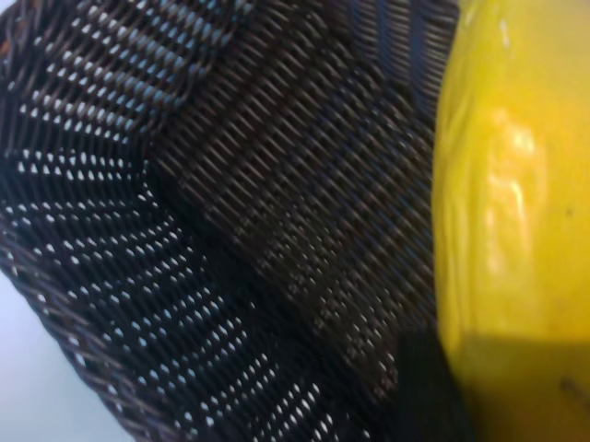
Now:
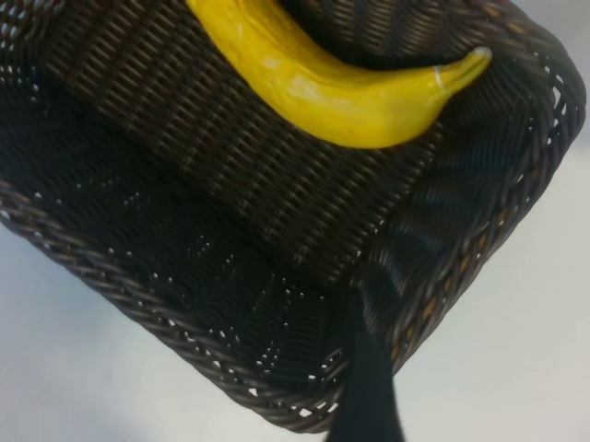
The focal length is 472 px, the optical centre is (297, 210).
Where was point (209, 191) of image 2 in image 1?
[312, 328]
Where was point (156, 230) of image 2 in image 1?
[245, 383]
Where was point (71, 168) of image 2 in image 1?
[164, 291]
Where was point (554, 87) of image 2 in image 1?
out of view
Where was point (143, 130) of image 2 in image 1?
[248, 244]
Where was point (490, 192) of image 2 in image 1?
out of view
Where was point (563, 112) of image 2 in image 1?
out of view
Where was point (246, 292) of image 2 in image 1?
out of view
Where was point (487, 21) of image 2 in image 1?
out of view
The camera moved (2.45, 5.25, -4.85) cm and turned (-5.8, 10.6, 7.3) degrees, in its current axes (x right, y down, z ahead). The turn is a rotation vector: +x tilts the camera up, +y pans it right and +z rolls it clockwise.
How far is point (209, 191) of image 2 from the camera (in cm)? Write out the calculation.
Same point in image 1: (312, 328)
Lens distortion: small
With the camera's turn undone = (312, 328) rotated by (5.8, -10.6, -7.3) degrees = (237, 282)
Disparity in y = 282 − 191 = 91 px
Pixels from centre = 282 − 210 = 72 px
Depth = (focal length × move down − pixels from centre × move ahead) ÷ disparity = (472 × 5.25 − 72 × (-4.85)) ÷ 91 = (2478 − (-349.2)) ÷ 91 = 2827.2 ÷ 91 = 31.1 cm
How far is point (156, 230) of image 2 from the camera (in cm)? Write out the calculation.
Same point in image 1: (245, 383)
Lens distortion: small
With the camera's turn undone = (245, 383) rotated by (5.8, -10.6, -7.3) degrees = (177, 346)
Disparity in y = 346 − 230 = 116 px
Pixels from centre = 346 − 210 = 136 px
Depth = (focal length × move down − pixels from centre × move ahead) ÷ disparity = (472 × 5.25 − 136 × (-4.85)) ÷ 116 = (2478 − (-659.6)) ÷ 116 = 3137.6 ÷ 116 = 27.0 cm
